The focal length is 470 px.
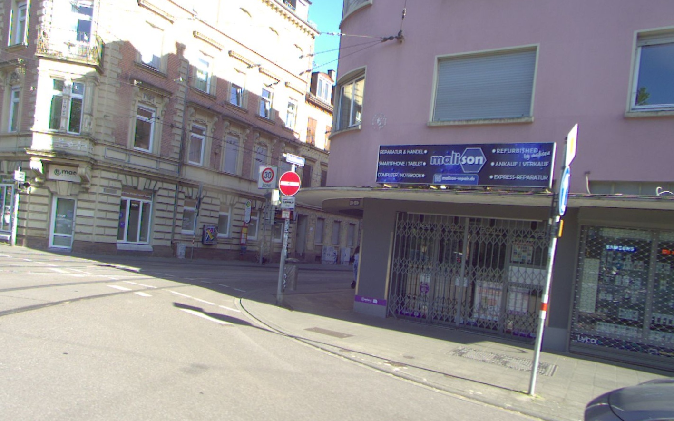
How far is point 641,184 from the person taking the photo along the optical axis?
30.4 ft

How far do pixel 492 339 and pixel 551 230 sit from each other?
2.59 m

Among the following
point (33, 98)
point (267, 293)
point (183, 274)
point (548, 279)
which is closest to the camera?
point (548, 279)

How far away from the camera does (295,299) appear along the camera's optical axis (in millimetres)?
13251

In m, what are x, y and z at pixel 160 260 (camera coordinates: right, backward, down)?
(-8.25, -21.57, 2.27)

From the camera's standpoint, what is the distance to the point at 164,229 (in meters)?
23.6

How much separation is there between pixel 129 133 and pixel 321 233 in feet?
57.6

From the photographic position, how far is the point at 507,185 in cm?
904

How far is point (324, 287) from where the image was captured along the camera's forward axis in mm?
17896

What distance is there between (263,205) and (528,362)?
23736 mm

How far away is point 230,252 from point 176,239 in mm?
4130

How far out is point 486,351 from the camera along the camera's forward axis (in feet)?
28.4

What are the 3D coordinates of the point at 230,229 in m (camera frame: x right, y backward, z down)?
(-6.39, -28.00, 1.09)

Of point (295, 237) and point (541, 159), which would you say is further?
point (295, 237)

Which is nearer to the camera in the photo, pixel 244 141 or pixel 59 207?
pixel 59 207

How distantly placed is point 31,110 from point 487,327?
20.5 metres

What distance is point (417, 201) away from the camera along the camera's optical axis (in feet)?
37.0

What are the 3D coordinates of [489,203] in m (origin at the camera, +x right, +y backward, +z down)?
(3.26, -10.23, -0.14)

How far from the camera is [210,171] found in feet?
86.2

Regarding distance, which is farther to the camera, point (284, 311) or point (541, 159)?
point (284, 311)

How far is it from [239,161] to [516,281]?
20.8 m

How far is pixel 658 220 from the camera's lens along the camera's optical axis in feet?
28.4

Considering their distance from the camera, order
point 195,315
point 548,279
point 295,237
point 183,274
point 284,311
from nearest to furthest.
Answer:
1. point 195,315
2. point 548,279
3. point 284,311
4. point 183,274
5. point 295,237
